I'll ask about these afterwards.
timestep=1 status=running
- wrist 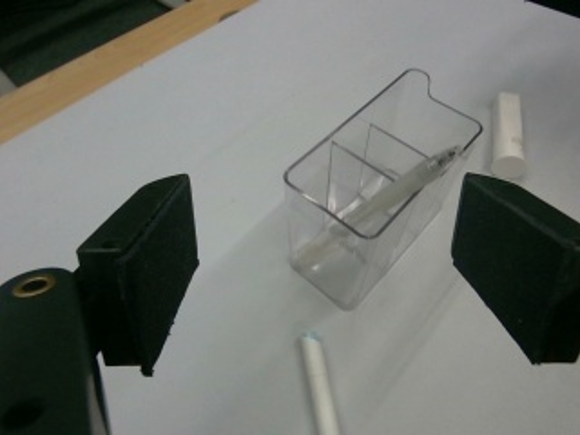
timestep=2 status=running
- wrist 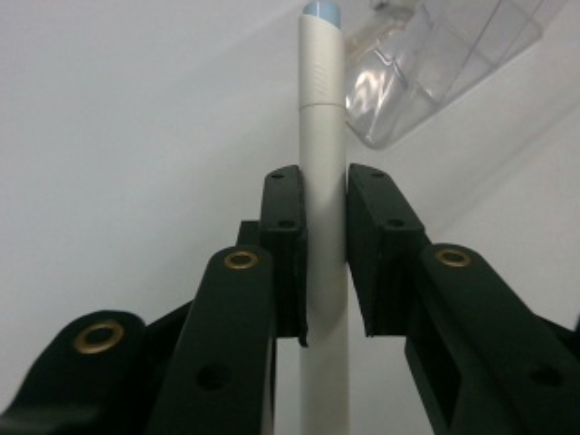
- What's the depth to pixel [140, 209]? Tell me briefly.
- Pixel [140, 209] sits about 19.3 cm away.
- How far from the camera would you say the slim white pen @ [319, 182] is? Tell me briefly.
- 10.7 cm or so.
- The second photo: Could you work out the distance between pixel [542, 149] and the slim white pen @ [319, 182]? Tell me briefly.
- That's roughly 15.0 cm.
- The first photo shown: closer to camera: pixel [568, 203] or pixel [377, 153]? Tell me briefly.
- The closer one is pixel [377, 153].
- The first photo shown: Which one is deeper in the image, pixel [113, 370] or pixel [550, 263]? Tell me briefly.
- I think pixel [113, 370].
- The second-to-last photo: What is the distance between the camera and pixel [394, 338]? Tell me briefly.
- Somewhere near 26.4 cm.
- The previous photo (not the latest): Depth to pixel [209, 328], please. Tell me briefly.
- Roughly 27.4 cm from the viewpoint.
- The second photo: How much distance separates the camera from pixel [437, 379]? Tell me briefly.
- Its depth is about 7.2 cm.
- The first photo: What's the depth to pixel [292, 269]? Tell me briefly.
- Maybe 29.6 cm.
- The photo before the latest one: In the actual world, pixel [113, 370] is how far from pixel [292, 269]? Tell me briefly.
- 13.9 cm or so.
